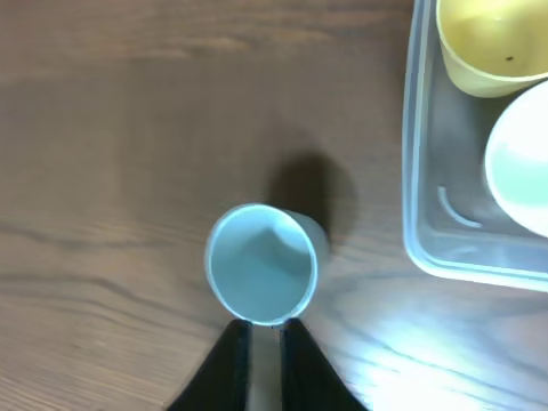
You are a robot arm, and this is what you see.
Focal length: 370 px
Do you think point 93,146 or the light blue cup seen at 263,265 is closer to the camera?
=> Should be the light blue cup seen at 263,265.
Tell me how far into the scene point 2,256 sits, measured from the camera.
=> Roughly 0.457m.
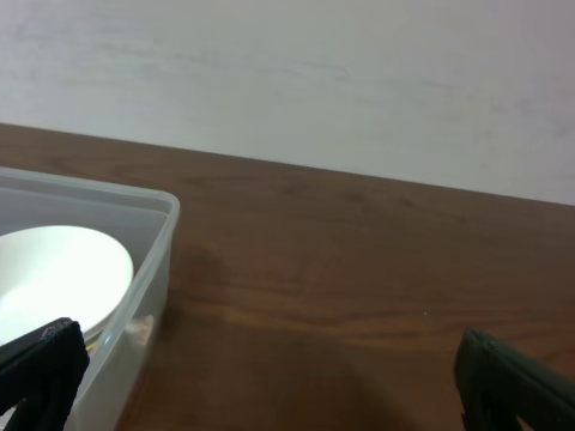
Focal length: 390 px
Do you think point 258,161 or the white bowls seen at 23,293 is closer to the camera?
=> Should be the white bowls seen at 23,293.
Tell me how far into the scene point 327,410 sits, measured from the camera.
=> Roughly 0.270m.
